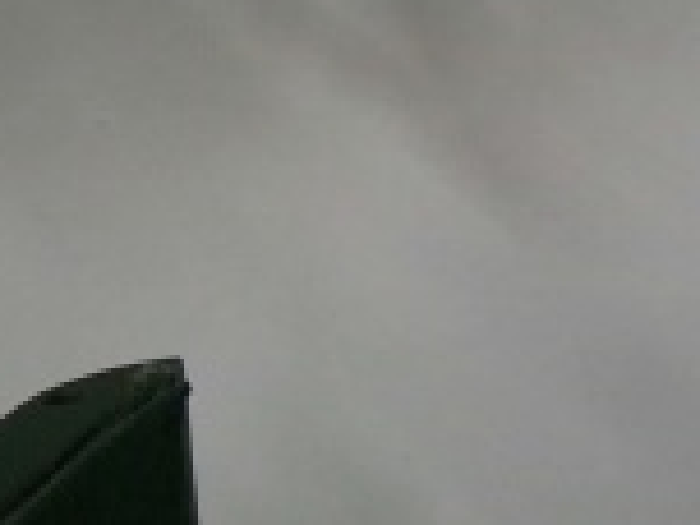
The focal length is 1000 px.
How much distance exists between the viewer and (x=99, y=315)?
17.1cm

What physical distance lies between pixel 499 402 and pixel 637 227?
0.129 ft

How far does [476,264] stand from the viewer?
0.161 metres

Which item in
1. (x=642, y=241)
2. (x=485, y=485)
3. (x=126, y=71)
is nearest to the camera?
(x=485, y=485)

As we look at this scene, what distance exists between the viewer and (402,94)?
0.190 meters

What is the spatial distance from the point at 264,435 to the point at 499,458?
0.034m

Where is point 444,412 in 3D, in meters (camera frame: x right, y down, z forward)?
(0.014, 0.022, 0.145)

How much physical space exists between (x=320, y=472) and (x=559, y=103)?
0.266ft

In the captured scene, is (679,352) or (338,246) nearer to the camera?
(679,352)

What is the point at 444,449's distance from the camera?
0.141 m

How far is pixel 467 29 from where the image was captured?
0.653 feet

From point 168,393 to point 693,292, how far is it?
3.59 inches

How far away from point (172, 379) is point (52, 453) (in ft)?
0.048

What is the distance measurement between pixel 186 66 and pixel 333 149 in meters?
0.040

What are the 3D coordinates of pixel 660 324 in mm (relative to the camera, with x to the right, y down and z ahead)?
(47, 9, 146)

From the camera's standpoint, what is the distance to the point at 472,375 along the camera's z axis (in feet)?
0.485

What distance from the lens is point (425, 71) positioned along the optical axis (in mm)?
194

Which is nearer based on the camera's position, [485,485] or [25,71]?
[485,485]

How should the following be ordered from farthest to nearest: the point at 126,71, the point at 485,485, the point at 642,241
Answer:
the point at 126,71 → the point at 642,241 → the point at 485,485

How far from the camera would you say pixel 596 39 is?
19.0cm

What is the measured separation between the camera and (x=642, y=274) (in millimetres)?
153

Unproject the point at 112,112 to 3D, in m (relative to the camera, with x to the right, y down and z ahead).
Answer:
(-0.042, -0.028, 0.202)
